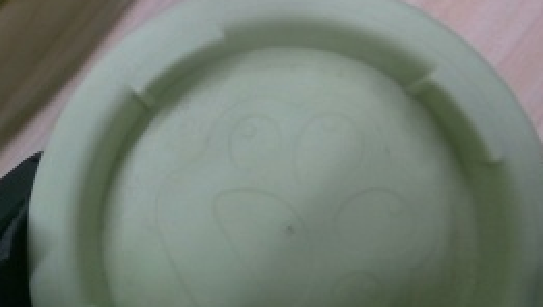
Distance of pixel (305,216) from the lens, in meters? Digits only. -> 0.070
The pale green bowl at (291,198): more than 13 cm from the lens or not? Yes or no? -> no
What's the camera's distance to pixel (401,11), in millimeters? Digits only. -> 75
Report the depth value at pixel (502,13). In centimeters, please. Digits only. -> 15.8
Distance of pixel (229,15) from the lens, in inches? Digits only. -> 2.9
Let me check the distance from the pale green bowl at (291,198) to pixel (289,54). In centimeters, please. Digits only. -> 2.4
